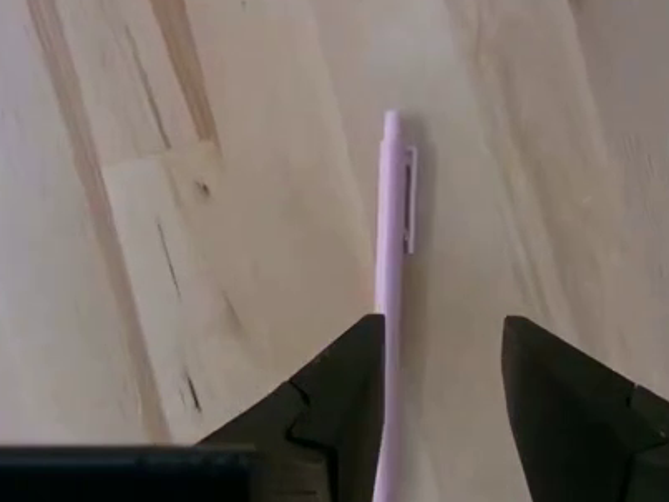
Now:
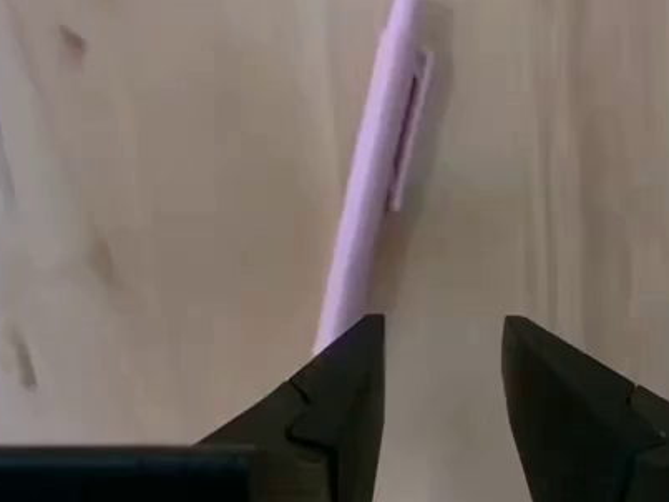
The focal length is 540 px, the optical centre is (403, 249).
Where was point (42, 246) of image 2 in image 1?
[196, 315]
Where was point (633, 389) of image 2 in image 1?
on the gripper
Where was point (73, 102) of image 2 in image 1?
[206, 224]
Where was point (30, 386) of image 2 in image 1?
[198, 409]
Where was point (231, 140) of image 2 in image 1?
[300, 229]
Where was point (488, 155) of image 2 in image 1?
[470, 206]
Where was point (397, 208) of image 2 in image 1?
[412, 251]
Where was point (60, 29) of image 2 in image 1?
[194, 182]
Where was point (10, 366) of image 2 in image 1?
[184, 396]
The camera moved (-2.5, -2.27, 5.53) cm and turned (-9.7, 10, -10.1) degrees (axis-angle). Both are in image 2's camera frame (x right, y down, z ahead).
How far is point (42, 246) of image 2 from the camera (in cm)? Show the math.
Match in image 1: (196, 315)
Lens distortion: small
Without the rotation = (196, 315) rotated by (9.7, -10, 10.1) degrees = (78, 176)
Parallax in y = 176 - 246 = -70 px
Pixels from centre = 176 - 249 = -73 px
Depth = (focal length * move down - pixels from centre * move ahead) / parallax = (540 * (-2.27) - (-73) * 5.53) / (-70) = (-1225.8 - (-403.69)) / (-70) = -822.11 / (-70) = 11.7 cm
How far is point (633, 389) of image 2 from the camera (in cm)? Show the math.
Match in image 1: it moves with the camera, so can't triangulate
Depth by eye: about 7.3 cm
